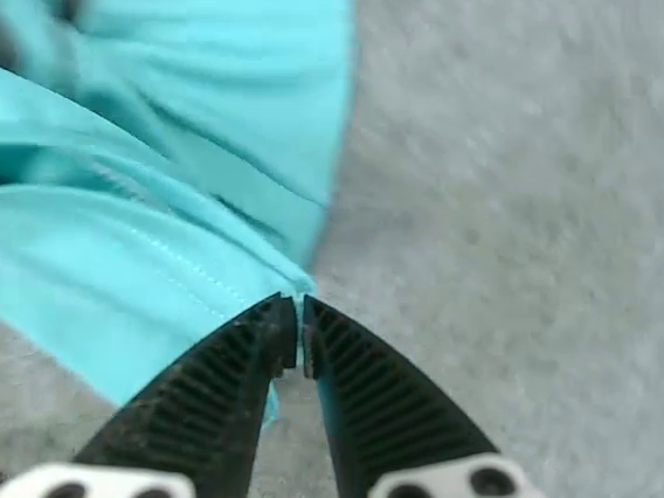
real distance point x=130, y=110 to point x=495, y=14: 17.7 cm.
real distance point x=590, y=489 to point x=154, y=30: 37.2 cm.
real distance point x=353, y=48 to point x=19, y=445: 24.4 cm.
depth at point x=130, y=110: 22.2 cm.
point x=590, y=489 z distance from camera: 35.2 cm.
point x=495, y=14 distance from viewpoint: 25.8 cm.
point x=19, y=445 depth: 25.3 cm.
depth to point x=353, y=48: 24.5 cm.
